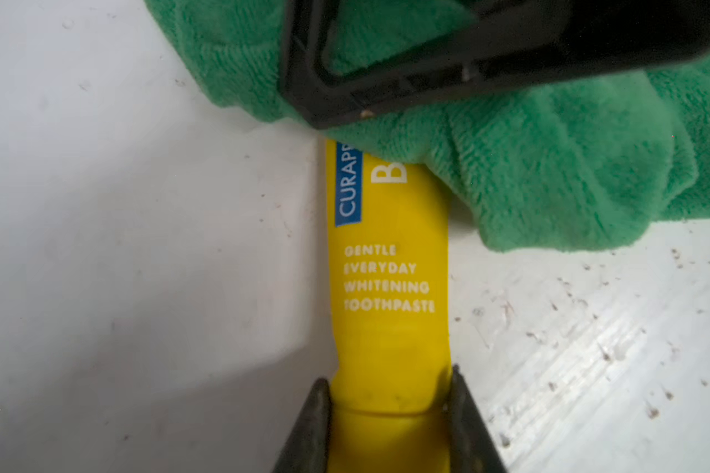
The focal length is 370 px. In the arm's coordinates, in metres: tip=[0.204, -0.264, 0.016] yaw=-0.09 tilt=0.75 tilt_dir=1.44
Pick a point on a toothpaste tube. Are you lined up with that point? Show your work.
Toothpaste tube: pixel (391, 270)
Spot straight below the gripper: (379, 393)
Offset right in the image ≈ 0.002 m
Offset up in the image ≈ 0.028 m
Image right, in the arm's axes = (cos(yaw), sin(yaw)) = (cos(-0.09), sin(-0.09)) = (0.996, -0.090)
Image up, in the arm's axes = (-sin(yaw), cos(yaw)) = (0.090, 0.996)
Move = offset right × image right + offset up × image up = 0.002 × (0.996, -0.090) + 0.028 × (0.090, 0.996) = (0.005, 0.028) m
Goal = tip + move = (0.204, -0.264) + (0.005, 0.028) = (0.209, -0.236) m
Distance to move = √(0.005² + 0.028²) = 0.028 m
Lined up (within 0.02 m)? 0.028 ≥ 0.02, so no
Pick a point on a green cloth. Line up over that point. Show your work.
Green cloth: pixel (569, 162)
Spot straight below the gripper: (379, 393)
Offset right in the image ≈ 0.038 m
Offset up in the image ≈ 0.048 m
Image right, in the arm's axes = (cos(yaw), sin(yaw)) = (cos(-0.09), sin(-0.09)) = (0.996, -0.090)
Image up, in the arm's axes = (-sin(yaw), cos(yaw)) = (0.090, 0.996)
Move = offset right × image right + offset up × image up = 0.038 × (0.996, -0.090) + 0.048 × (0.090, 0.996) = (0.042, 0.044) m
Goal = tip + move = (0.204, -0.264) + (0.042, 0.044) = (0.246, -0.220) m
Distance to move = √(0.042² + 0.044²) = 0.061 m
Lined up already (within 0.02 m)? 0.061 ≥ 0.02, so no
